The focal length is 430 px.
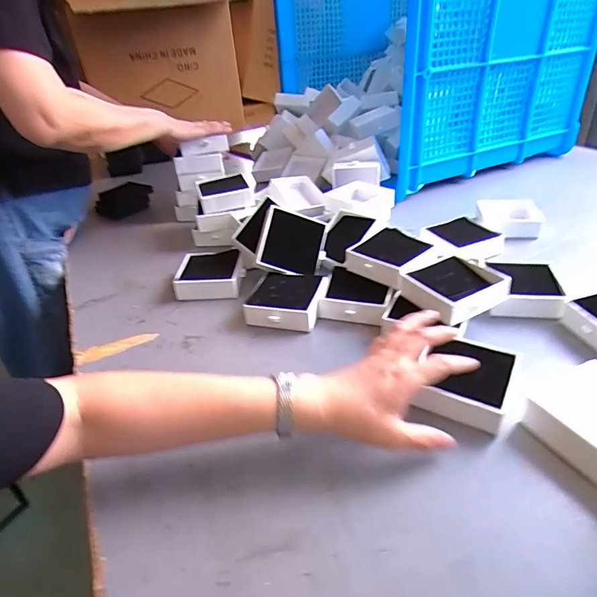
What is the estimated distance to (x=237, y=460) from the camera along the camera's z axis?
40.1 cm

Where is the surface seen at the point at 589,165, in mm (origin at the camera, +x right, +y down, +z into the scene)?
(715, -327, 1062)

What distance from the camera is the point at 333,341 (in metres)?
0.536

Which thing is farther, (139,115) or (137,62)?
(137,62)

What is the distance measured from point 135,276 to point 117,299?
0.062m

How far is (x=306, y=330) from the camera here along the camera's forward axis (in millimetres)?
551

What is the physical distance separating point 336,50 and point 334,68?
58mm

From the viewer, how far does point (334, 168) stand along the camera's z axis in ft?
2.858

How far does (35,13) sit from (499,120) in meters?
0.876

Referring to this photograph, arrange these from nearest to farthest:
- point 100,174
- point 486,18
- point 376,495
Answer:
point 376,495
point 486,18
point 100,174

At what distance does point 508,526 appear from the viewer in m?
0.329

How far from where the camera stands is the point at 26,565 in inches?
50.43

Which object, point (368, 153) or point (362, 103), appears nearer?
point (368, 153)

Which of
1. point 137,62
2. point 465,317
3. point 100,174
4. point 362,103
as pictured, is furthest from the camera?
point 137,62

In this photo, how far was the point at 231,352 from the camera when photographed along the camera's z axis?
551 mm

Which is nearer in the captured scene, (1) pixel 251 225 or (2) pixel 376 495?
(2) pixel 376 495

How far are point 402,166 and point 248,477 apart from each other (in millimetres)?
695

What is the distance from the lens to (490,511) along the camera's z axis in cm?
33.9

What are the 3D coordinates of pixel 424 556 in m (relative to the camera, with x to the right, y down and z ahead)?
(0.092, 0.189, 0.317)

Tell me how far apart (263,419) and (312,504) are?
0.263 feet

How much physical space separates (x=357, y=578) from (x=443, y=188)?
83.4 centimetres

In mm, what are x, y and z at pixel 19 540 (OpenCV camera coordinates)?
(-840, 727, 1301)

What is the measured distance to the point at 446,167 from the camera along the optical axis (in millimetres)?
934
